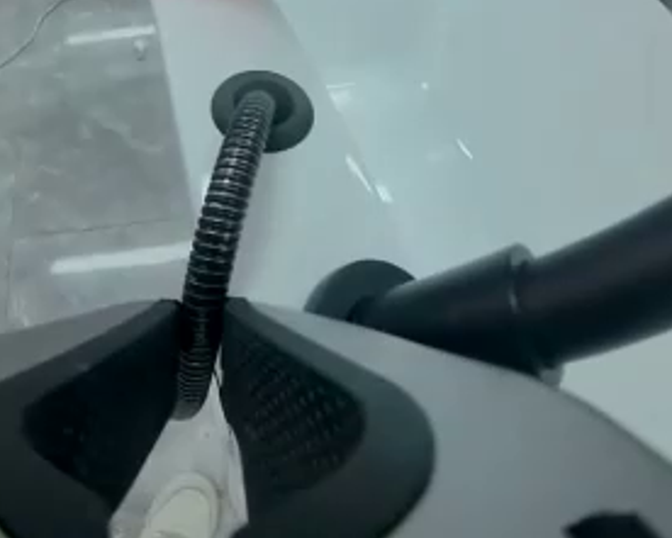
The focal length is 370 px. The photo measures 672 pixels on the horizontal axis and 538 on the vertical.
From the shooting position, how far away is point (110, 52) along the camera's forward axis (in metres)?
0.704

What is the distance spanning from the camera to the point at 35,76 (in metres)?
0.614

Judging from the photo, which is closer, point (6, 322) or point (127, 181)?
point (6, 322)

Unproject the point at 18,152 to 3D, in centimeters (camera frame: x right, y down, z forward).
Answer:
(-67.4, -20.0, 57.1)

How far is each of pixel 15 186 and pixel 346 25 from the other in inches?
30.91

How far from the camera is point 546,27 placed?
57.8cm

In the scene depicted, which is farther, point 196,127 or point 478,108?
point 478,108

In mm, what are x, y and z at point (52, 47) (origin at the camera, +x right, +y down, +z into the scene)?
(-737, -542, 644)

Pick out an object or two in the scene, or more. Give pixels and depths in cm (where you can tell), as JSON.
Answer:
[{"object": "ribbed black hose", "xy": [220, 210], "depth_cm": 9.9}, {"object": "holder", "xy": [264, 110]}]

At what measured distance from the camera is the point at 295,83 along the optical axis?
0.469 ft

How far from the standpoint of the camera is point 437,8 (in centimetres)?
69.1

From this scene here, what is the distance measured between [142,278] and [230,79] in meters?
0.586

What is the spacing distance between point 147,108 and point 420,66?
0.653m

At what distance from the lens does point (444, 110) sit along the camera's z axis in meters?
0.786

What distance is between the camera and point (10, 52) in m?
0.595

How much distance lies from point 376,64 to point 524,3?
33.4 cm

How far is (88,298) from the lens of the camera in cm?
58.1
